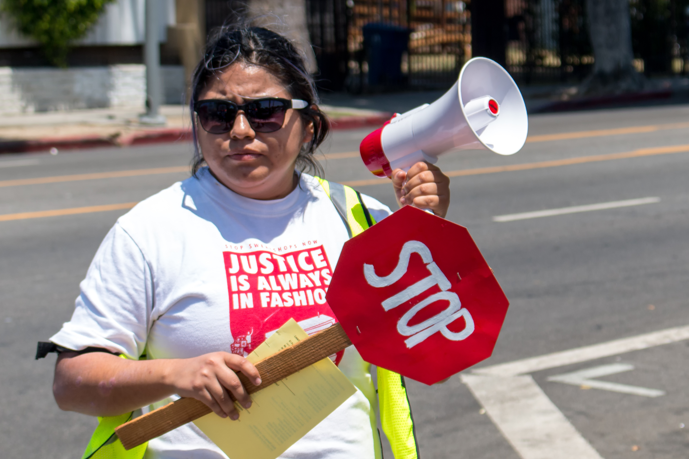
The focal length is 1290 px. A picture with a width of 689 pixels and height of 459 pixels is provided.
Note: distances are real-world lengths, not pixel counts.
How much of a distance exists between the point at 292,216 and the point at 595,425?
3438mm

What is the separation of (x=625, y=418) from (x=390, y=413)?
3354 millimetres

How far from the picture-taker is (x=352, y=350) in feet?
8.32

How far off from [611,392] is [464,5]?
21.6 meters

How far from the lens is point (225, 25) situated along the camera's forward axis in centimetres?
272

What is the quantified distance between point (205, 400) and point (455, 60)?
81.5 feet

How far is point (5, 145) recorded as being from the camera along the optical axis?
726 inches

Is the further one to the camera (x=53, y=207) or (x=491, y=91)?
(x=53, y=207)

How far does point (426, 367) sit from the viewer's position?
2289mm

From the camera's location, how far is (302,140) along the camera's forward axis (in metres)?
2.62

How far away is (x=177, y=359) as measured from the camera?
92.0 inches

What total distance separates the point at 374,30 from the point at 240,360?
23321 mm

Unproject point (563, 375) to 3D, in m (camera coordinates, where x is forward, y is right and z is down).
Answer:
(6.38, 1.08, 0.72)

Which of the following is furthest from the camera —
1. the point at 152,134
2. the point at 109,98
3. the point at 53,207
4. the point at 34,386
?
the point at 109,98

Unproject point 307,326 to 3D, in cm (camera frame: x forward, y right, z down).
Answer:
(243, -7, 18)

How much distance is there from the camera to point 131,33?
23.4 metres

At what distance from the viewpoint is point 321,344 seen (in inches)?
88.4

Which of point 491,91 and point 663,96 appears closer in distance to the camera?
point 491,91

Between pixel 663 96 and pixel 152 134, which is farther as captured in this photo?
pixel 663 96

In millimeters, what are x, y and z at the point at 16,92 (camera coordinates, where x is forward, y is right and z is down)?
(22281, -5538, -2328)

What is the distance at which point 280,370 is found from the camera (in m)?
2.23

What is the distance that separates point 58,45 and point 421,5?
8.08 metres

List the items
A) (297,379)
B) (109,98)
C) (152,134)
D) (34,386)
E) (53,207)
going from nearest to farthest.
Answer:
(297,379), (34,386), (53,207), (152,134), (109,98)
